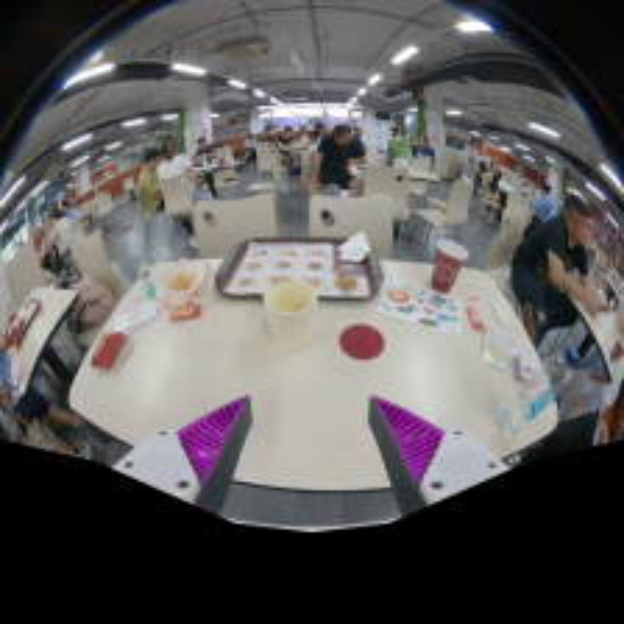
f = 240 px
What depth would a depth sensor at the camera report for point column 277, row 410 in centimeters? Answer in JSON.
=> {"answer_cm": 37.3}
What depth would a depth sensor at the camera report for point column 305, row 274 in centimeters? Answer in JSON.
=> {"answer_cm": 64.1}
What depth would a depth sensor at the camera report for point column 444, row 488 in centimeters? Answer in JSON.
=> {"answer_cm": 5.4}
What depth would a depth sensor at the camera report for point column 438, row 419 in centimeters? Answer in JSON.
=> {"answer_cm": 34.8}
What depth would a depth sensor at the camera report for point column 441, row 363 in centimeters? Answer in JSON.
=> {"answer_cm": 43.4}
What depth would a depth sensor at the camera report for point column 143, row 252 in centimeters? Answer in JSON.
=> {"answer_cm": 251.6}
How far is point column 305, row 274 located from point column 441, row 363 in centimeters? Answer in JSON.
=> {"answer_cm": 40.3}
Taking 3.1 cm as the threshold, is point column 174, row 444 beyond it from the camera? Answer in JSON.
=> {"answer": true}
